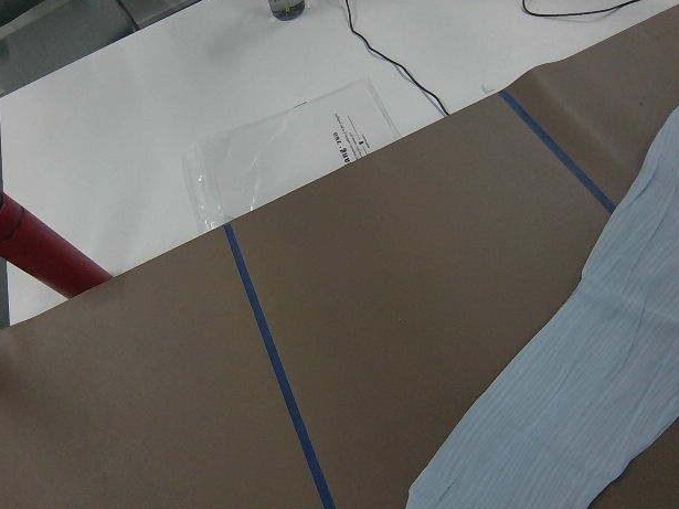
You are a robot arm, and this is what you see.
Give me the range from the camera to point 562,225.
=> About 56.2 cm
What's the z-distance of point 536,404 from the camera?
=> About 47.7 cm
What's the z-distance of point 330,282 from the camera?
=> About 59.0 cm
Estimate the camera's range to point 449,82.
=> About 84.7 cm
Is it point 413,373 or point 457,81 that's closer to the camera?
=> Point 413,373
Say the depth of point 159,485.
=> About 51.6 cm
